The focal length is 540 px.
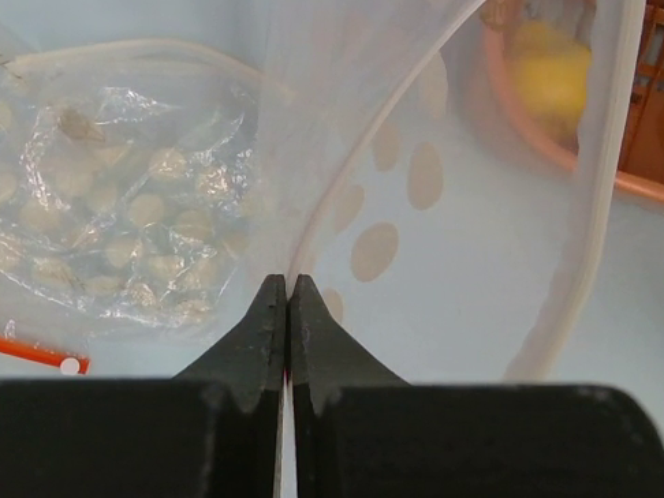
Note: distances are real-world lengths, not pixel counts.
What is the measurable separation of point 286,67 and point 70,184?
0.204 metres

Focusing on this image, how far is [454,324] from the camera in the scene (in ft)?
1.430

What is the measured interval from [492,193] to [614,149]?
0.297 ft

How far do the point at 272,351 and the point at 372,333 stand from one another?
0.351m

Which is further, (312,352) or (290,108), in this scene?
(290,108)

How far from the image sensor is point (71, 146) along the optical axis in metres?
0.429

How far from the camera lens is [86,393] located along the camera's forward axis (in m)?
0.034

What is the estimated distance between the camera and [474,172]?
0.423 metres

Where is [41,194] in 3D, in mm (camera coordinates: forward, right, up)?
(430, -244, 46)

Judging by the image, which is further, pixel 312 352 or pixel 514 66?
pixel 514 66

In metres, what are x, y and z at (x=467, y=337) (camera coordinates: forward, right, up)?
(0.437, 0.107, -0.069)

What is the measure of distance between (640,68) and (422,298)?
237 millimetres

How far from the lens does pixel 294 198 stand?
43.3 centimetres

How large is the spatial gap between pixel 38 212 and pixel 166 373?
173 mm

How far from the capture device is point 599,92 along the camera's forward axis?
39.4cm

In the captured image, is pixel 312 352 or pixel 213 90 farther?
pixel 213 90

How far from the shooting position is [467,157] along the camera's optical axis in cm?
42.1

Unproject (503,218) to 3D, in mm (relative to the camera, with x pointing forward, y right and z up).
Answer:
(428, 133, 25)

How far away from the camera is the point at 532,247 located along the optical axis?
1.410 ft

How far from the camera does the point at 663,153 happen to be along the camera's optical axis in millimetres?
416

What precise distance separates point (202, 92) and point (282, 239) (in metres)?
0.138
